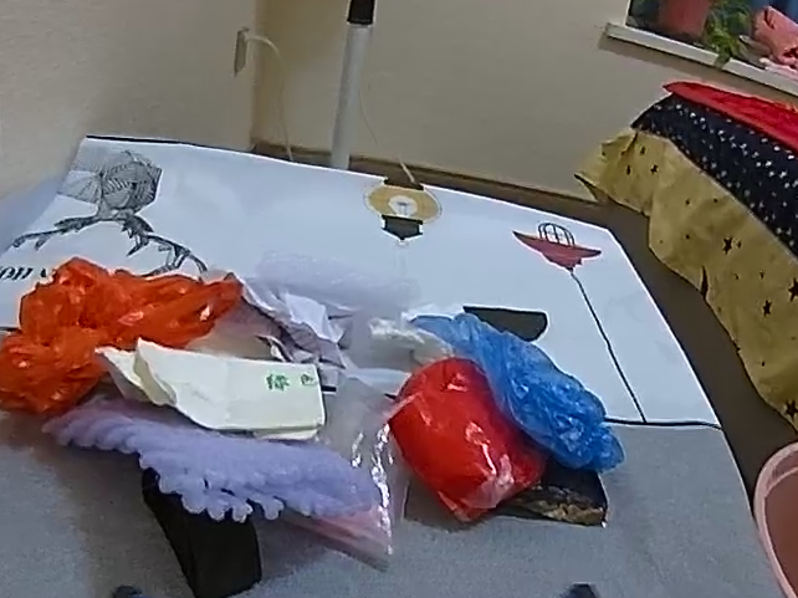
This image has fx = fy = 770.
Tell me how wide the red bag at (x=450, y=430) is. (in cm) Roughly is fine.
5 cm

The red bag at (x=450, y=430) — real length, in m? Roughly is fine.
0.07 m

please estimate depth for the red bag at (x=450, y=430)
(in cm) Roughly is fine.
33 cm

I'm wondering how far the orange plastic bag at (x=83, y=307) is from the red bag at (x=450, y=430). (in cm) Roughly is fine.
18 cm

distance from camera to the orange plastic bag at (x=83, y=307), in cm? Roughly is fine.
35 cm

